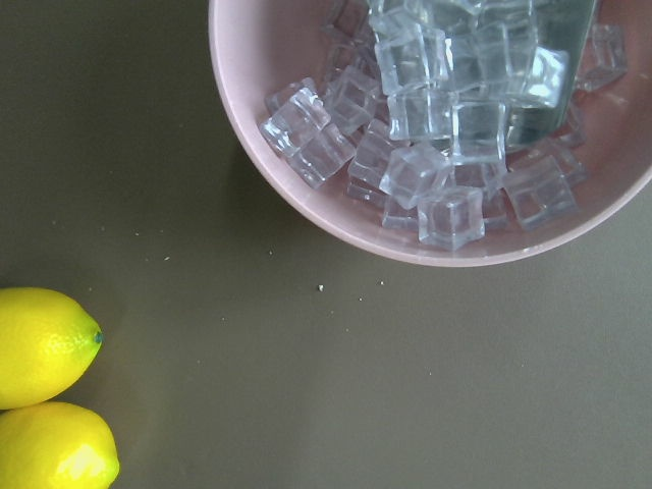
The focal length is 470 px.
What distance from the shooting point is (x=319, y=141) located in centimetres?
22.1

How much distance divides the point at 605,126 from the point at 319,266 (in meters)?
0.17

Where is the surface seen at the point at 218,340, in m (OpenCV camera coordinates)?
(-0.069, 0.062, 0.297)

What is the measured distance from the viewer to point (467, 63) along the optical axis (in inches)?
7.65

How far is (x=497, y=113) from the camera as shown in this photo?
19.5 cm

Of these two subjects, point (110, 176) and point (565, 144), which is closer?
point (565, 144)

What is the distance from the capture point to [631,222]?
27.8cm

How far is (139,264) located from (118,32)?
149 mm

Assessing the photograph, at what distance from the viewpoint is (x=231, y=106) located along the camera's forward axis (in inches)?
7.69

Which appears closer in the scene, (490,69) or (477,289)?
(490,69)

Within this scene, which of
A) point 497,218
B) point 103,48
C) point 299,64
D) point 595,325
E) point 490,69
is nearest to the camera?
point 490,69

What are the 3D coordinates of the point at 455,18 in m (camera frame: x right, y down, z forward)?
(0.055, -0.095, 0.200)

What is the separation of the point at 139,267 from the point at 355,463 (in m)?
0.18

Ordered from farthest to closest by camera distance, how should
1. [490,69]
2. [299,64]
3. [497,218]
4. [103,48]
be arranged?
[103,48], [299,64], [497,218], [490,69]

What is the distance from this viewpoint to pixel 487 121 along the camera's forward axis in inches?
7.76

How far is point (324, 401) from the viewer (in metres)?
0.29

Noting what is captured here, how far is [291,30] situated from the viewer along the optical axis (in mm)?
251

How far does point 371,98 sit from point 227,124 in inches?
4.17

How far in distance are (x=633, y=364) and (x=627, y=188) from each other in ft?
0.48

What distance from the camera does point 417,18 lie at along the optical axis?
199mm

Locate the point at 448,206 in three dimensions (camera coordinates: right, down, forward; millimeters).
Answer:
(52, -16, 203)

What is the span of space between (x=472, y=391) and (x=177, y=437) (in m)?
0.19

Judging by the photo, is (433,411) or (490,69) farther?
(433,411)
